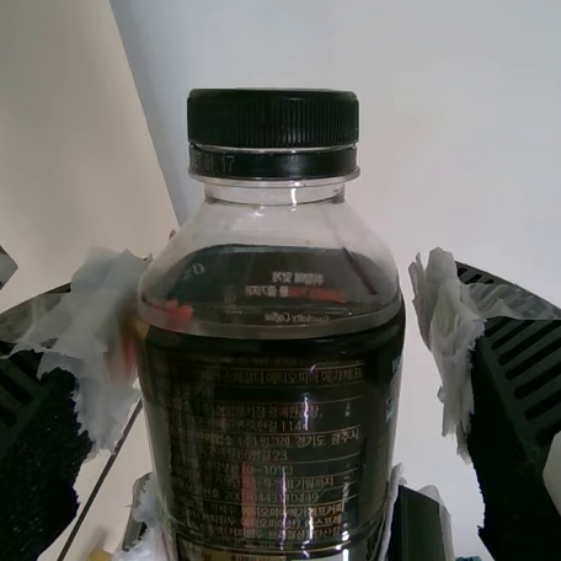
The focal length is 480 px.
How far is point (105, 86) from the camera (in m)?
0.421
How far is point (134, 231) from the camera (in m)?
0.536
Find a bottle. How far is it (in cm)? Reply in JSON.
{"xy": [272, 311], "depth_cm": 9.1}
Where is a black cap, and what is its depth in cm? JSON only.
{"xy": [239, 121], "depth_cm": 9.2}
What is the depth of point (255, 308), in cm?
9.1
